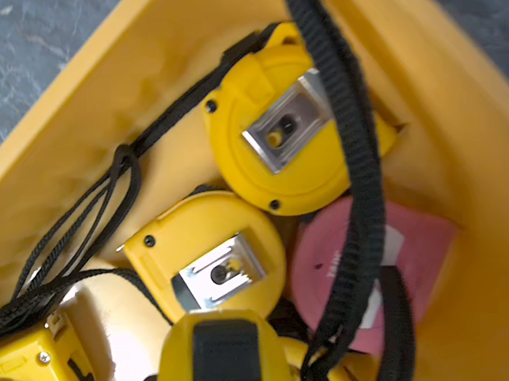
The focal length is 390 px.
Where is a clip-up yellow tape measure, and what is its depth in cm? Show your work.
Position in the image: (207, 256)
Edge pixels: (159, 303), (273, 224)
Size in pixels = √((273 − 159)² + (303 − 224)²) = 139 px
Physical size ≈ 5.3 cm
Distance from the camera = focal length × physical size / size in pixels = 390 × 5.3 / 139 = 14.9 cm
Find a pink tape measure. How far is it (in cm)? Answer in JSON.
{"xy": [419, 235], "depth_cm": 15.2}
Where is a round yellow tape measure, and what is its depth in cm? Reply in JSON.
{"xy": [268, 115], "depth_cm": 13.8}
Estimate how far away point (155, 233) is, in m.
0.15
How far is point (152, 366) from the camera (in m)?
0.18
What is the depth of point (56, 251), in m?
0.17
